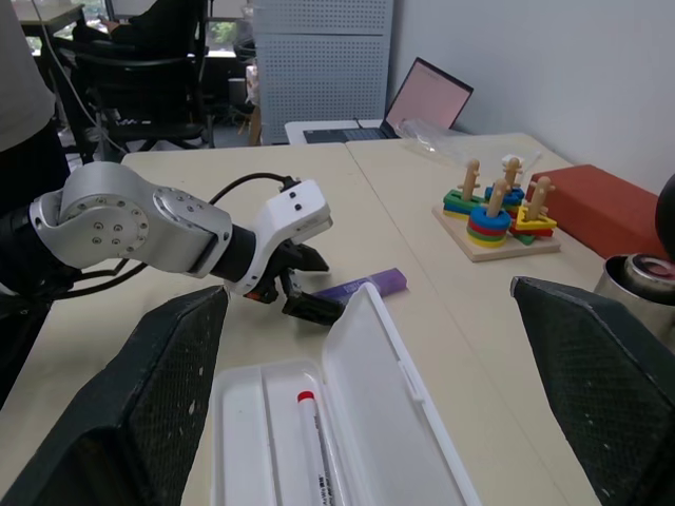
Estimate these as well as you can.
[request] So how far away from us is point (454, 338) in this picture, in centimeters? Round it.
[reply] 40
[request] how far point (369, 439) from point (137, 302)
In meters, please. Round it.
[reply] 0.27
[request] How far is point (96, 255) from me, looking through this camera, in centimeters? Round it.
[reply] 28
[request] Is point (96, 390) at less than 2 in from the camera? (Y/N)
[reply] N.
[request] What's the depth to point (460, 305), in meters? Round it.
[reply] 0.44
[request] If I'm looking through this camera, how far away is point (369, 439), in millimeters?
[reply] 276
